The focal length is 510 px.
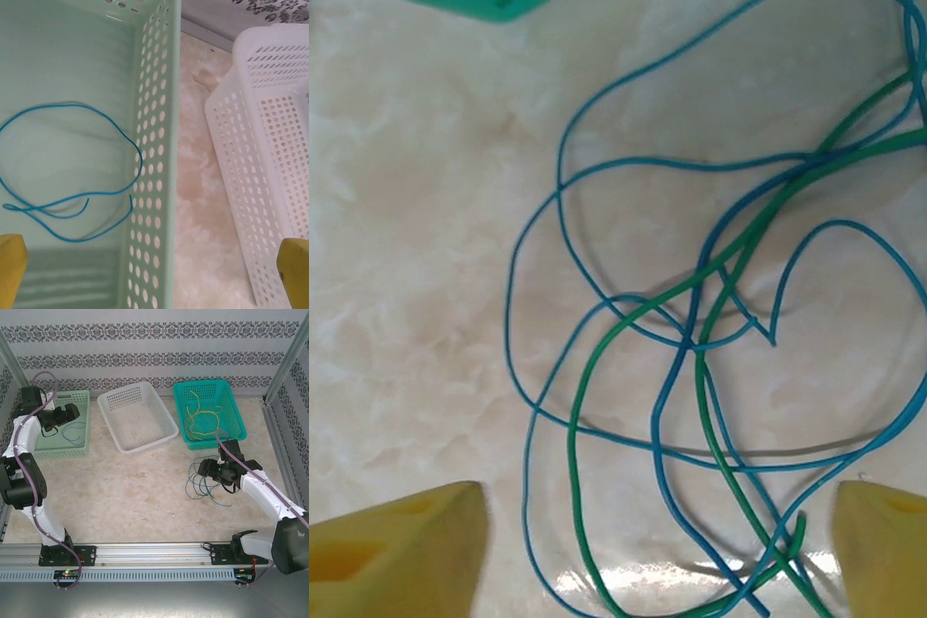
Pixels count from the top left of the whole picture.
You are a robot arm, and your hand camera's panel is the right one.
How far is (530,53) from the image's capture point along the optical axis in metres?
0.193

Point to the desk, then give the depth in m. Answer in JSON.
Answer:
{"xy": [377, 258], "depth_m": 0.225}

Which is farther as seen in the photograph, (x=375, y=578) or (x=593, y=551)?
(x=593, y=551)

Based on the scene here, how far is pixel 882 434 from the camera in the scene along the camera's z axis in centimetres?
14.7

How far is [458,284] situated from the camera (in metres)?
0.209

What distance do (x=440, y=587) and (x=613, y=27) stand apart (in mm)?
176

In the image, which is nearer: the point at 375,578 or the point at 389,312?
the point at 375,578

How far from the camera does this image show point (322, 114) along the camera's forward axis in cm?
23.4

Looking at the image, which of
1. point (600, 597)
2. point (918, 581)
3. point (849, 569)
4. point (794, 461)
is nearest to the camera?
point (918, 581)

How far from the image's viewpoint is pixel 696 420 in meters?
0.173

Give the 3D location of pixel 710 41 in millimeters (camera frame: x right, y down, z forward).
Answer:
(31, -89, 166)

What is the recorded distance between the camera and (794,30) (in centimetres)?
15.6

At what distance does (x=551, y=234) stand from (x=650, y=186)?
0.042 meters

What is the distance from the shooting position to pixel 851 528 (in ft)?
0.270

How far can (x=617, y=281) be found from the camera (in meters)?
0.183

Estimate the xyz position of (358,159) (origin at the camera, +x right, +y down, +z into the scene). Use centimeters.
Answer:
(-11.1, -6.5, 22.7)

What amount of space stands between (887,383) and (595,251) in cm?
10.7

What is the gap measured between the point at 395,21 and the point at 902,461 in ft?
0.832
